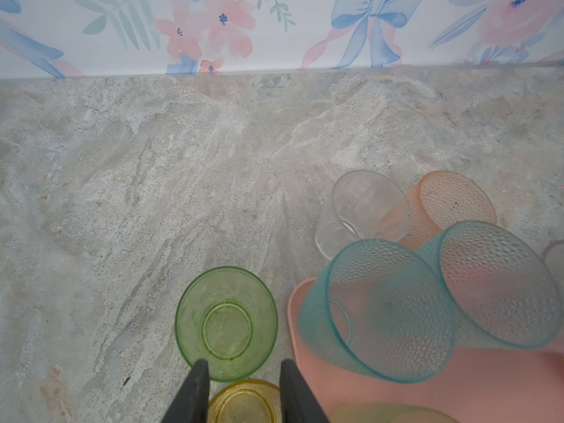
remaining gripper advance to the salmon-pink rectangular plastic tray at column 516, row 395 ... 8.3 cm.
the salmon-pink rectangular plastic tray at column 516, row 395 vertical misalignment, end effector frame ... 15.4 cm down.
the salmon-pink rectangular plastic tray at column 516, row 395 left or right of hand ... Right.
